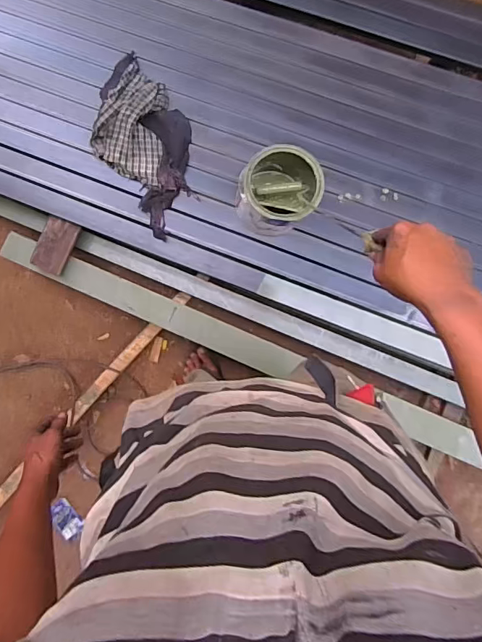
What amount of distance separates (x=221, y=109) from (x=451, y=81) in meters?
0.588

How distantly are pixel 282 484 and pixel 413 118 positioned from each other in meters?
1.116

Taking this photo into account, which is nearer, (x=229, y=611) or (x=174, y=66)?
(x=229, y=611)

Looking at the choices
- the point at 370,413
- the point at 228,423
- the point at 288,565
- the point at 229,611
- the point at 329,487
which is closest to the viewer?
the point at 229,611

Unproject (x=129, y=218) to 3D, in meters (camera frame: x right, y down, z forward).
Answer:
(-0.287, -0.263, 1.110)

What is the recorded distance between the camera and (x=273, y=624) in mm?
238

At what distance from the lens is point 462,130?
1.176 meters

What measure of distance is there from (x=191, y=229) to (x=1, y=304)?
67.6 cm

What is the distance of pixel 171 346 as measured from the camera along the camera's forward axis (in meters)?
1.412

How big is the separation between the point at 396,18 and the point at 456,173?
61.5 cm

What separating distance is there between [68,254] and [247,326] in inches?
21.00

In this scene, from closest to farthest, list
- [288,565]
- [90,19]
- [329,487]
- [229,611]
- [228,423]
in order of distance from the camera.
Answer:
[229,611], [288,565], [329,487], [228,423], [90,19]

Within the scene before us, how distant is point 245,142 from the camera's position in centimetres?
115.0

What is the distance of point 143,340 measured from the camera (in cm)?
135.4

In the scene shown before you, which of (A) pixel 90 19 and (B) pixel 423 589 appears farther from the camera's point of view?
(A) pixel 90 19

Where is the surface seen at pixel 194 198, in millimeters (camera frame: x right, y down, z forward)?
(-121, -315, 1122)

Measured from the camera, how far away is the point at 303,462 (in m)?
0.383

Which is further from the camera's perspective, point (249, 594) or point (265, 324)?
point (265, 324)

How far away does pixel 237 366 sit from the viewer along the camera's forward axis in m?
1.358

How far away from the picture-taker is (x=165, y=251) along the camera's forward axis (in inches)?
44.70

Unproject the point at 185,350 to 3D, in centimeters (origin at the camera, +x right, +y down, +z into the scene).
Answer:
(-17.7, 7.5, 141.5)

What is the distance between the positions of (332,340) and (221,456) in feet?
3.090

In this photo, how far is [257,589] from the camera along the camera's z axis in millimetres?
259
